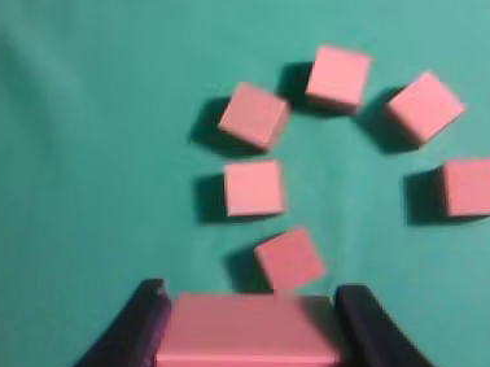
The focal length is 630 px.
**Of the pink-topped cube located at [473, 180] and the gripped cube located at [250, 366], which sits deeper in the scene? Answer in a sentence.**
Given the pink-topped cube located at [473, 180] and the gripped cube located at [250, 366], the farther one from the lens is the pink-topped cube.

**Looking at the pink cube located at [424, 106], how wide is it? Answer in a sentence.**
The pink cube located at [424, 106] is approximately 3.2 cm in width.

